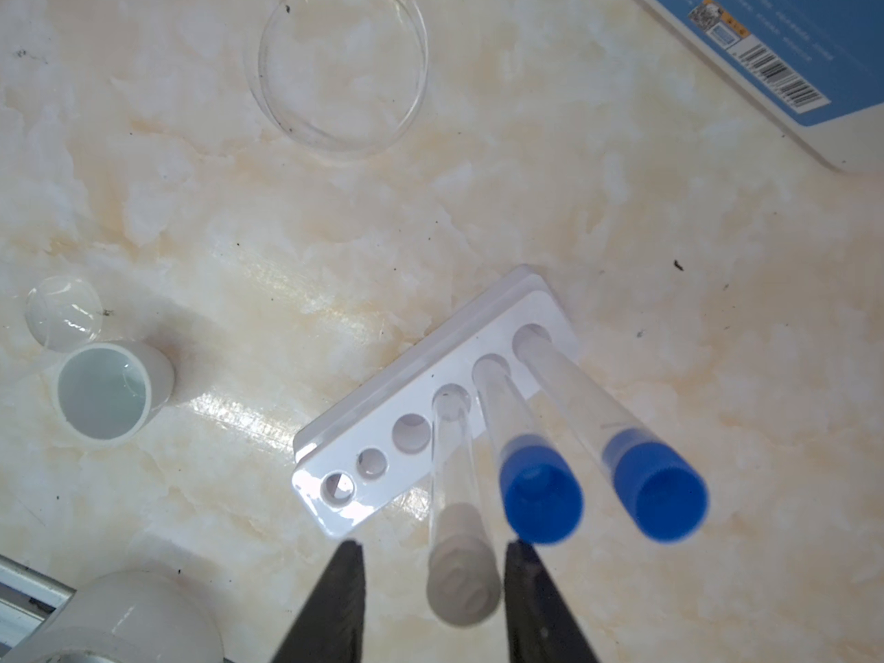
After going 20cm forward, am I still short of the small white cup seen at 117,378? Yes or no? no
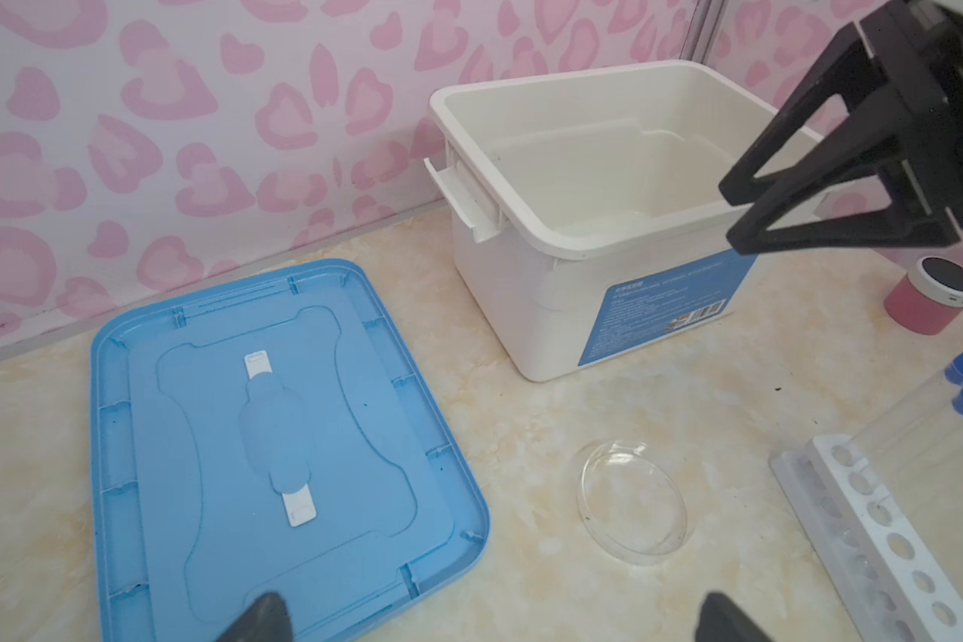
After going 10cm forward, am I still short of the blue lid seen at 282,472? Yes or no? yes
